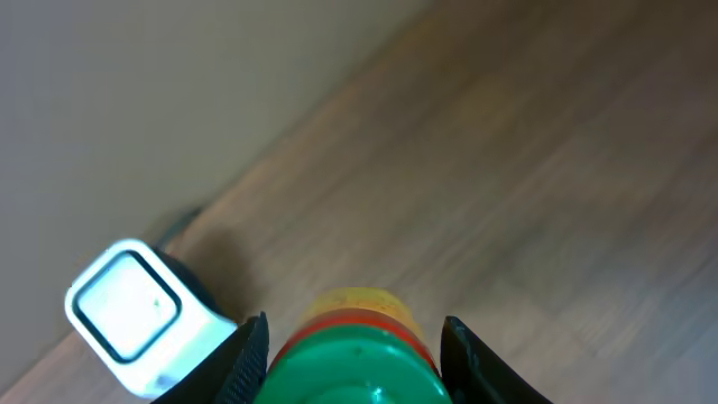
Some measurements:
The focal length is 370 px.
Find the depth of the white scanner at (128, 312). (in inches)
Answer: 12.2 in
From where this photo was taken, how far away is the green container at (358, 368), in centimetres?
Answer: 7.4 cm
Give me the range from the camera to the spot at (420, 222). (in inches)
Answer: 14.2 in
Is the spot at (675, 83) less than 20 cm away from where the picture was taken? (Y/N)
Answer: N
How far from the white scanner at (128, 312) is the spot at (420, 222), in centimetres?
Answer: 27.5 cm
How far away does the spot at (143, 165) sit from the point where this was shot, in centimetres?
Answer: 35.9 cm
